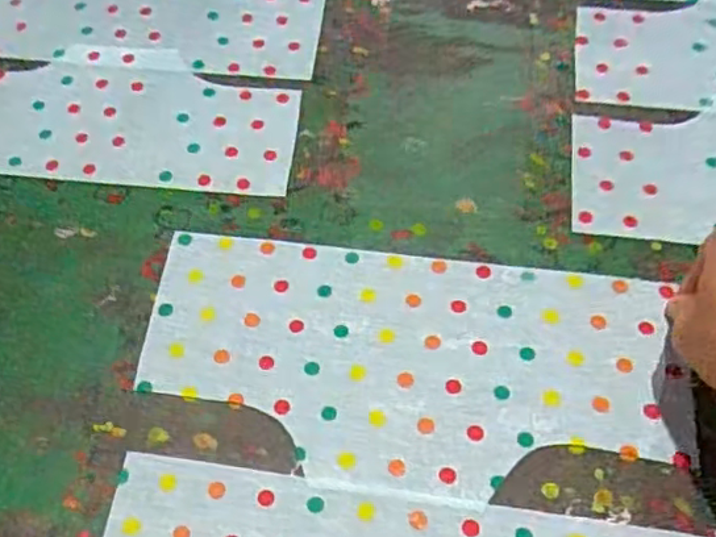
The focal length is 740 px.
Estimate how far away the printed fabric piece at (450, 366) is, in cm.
45.3
